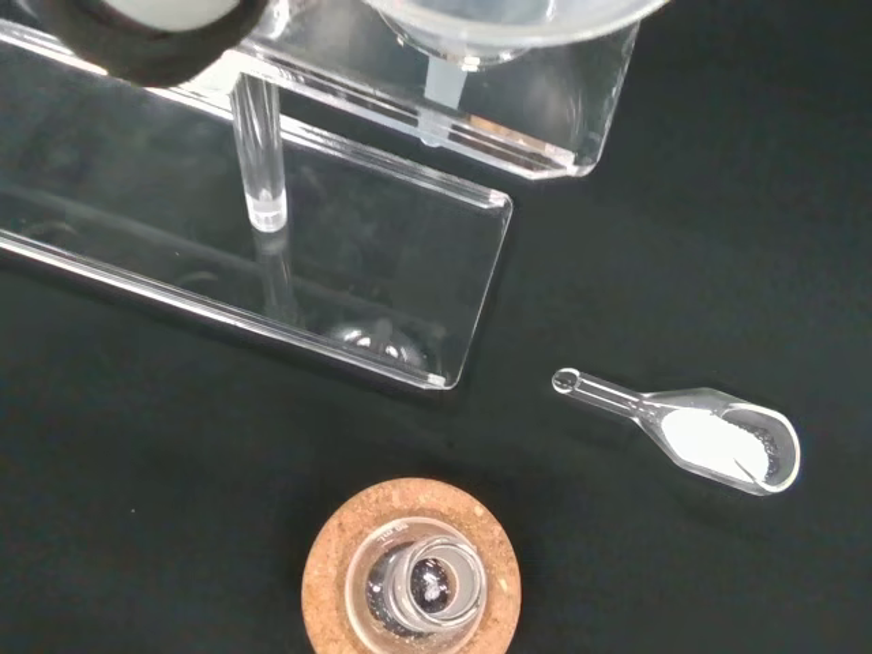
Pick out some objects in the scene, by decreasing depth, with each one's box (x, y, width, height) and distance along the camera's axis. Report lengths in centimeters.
1. clear acrylic stand: [0, 20, 511, 370], 35.5 cm
2. glass scoop: [552, 368, 248, 128], 35.2 cm
3. white powder: [662, 409, 108, 72], 35.2 cm

